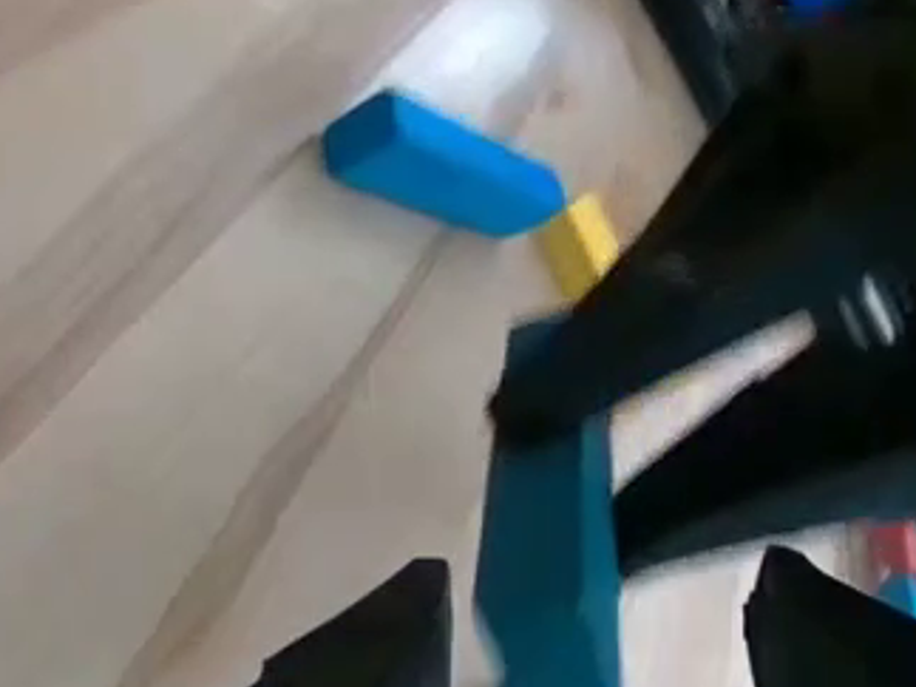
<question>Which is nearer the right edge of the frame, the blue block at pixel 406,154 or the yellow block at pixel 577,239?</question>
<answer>the yellow block</answer>
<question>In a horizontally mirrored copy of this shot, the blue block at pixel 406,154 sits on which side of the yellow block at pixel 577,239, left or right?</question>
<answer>right</answer>
